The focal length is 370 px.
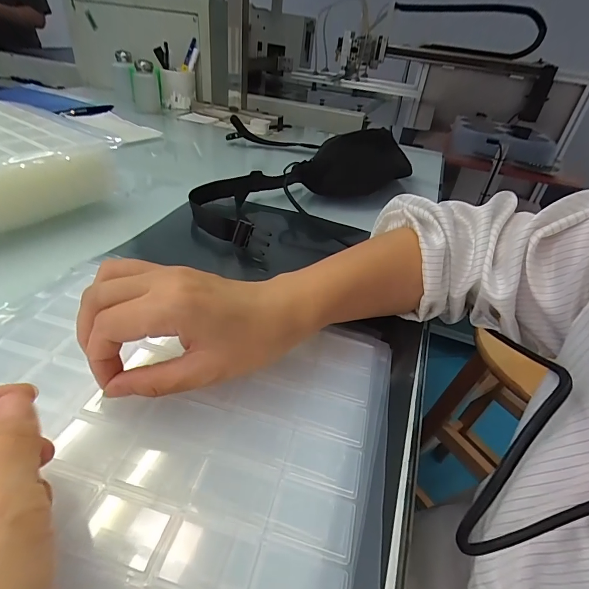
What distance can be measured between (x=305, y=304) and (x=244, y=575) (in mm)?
142

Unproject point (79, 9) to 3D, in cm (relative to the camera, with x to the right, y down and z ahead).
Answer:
(-65.6, -86.9, 112.1)

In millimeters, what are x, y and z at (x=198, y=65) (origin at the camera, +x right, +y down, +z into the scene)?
(-284, -676, 1087)

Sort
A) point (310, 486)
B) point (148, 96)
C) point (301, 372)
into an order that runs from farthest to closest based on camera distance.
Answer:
point (148, 96), point (301, 372), point (310, 486)

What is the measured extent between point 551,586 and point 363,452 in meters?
0.117

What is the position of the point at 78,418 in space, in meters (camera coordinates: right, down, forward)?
(-0.126, 0.072, 0.214)

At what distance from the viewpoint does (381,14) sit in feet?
4.882

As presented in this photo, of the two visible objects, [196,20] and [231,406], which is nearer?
[231,406]

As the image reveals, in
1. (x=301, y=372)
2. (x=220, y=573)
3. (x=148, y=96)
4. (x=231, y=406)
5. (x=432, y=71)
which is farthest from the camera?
(x=432, y=71)

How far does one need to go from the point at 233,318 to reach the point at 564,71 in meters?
1.895

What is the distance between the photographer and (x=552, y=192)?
1689 mm

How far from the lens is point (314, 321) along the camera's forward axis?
24.2cm

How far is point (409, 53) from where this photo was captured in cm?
165.4

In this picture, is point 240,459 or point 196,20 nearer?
point 240,459

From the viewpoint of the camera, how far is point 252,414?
22.5 centimetres

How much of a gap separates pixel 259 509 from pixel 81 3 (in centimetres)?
146.7

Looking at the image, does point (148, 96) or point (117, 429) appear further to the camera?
point (148, 96)

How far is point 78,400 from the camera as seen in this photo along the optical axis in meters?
0.222

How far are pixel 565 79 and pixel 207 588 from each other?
198.5cm

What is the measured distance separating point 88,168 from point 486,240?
0.430 meters

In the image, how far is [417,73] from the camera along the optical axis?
1531 millimetres

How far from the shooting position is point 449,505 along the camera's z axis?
411 mm

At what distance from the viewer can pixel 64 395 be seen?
224 millimetres
